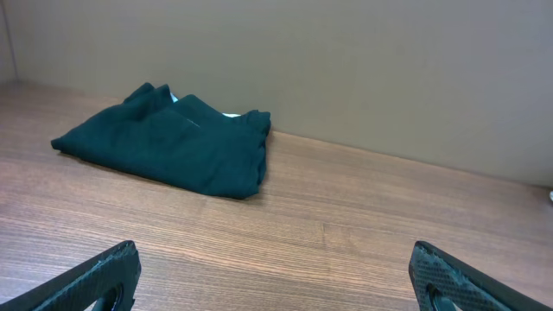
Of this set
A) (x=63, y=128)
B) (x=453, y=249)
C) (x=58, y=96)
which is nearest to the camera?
(x=453, y=249)

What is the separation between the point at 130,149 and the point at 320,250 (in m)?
0.297

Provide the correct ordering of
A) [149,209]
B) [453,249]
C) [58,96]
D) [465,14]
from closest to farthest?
[149,209] → [453,249] → [465,14] → [58,96]

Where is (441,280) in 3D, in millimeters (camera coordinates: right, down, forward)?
(46, 35, 78)

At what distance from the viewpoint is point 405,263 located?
0.358 meters

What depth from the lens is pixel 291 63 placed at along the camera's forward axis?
0.549 m

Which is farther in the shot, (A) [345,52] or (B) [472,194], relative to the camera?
(B) [472,194]

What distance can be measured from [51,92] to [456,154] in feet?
2.896

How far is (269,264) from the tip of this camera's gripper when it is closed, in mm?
232

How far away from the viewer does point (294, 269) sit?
0.312 m

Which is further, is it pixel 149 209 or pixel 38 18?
pixel 38 18

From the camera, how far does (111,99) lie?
59.0cm

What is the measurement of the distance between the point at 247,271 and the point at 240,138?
239 millimetres

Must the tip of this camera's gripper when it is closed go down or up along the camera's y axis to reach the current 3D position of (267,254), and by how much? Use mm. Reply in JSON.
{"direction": "down", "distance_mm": 79}

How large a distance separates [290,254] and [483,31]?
20.79 inches

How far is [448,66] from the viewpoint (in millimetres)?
541

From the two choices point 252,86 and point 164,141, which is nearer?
point 164,141

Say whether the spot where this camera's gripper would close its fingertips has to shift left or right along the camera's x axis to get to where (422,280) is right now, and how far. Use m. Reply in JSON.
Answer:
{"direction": "right", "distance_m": 0.047}

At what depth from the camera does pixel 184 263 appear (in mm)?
289

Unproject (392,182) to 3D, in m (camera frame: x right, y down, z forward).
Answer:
(0.223, 0.050, 0.539)

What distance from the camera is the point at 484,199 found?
0.562m

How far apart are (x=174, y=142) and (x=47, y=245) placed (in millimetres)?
206

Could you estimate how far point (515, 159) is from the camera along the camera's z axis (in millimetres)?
646

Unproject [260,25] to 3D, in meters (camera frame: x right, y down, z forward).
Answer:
(-0.030, -0.241, 0.514)

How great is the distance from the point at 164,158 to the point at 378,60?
1.401 feet

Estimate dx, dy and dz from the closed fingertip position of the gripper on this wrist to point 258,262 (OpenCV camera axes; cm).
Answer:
(-1.9, 8.3, 21.5)

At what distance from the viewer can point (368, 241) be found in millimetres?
379
